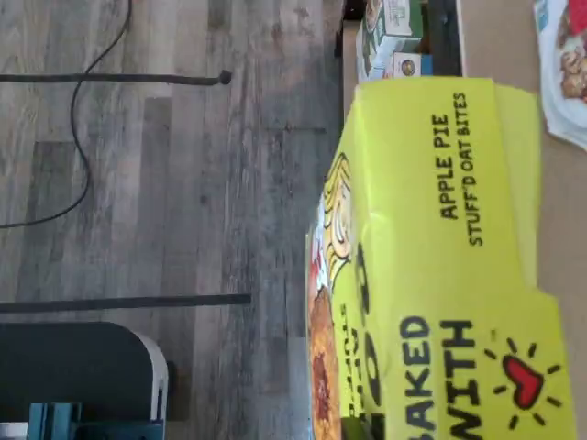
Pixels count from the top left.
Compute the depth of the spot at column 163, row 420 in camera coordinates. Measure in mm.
650 mm
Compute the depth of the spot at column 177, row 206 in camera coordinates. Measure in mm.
1086 mm
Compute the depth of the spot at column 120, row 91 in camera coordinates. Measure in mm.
1157 mm
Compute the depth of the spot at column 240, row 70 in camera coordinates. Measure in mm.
1182 mm
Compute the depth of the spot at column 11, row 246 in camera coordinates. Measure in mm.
1051 mm
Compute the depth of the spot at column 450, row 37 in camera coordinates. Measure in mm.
387 mm
